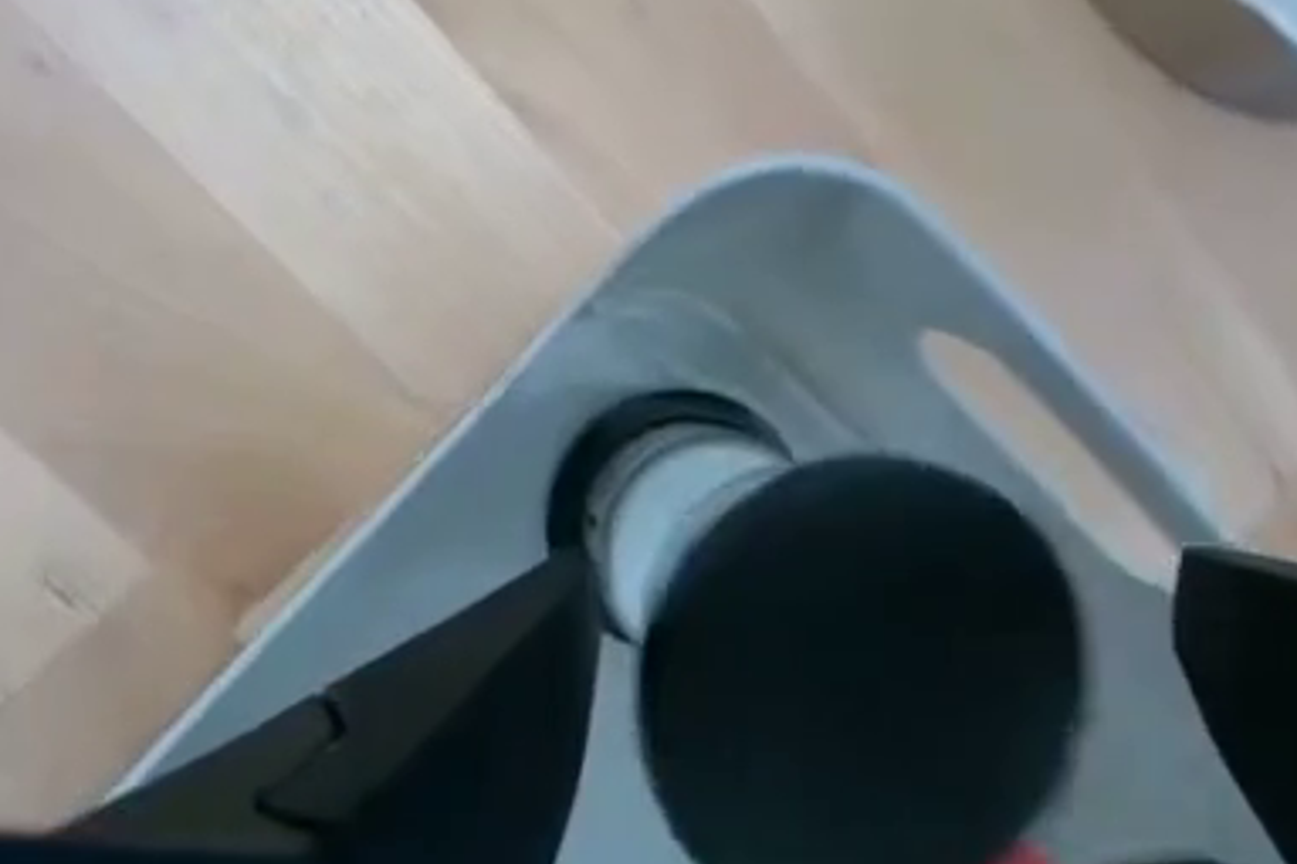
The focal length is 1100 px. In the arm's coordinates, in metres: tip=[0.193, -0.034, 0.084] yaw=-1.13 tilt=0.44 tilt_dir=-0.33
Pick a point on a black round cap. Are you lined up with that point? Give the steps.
Black round cap: pixel (858, 675)
Where the gripper would land: (908, 606)
Error right in the picture ≈ -0.006 m
Error up in the picture ≈ -0.006 m
Picture right, in the arm's axes = (cos(yaw), sin(yaw)) = (cos(-1.13), sin(-1.13)) = (0.427, -0.904)
Picture up, in the arm's axes = (-sin(yaw), cos(yaw)) = (0.904, 0.427)
Move = error right · picture right + error up · picture up = -0.006 · (0.427, -0.904) + (-0.006) · (0.904, 0.427) = (-0.008, 0.003) m
New position = tip + move = (0.193, -0.034) + (-0.008, 0.003) = (0.185, -0.031) m
Distance to move = √((-0.008)² + 0.003²) = 0.009 m
Lined up (within 0.02 m)? 0.009 < 0.02, so yes
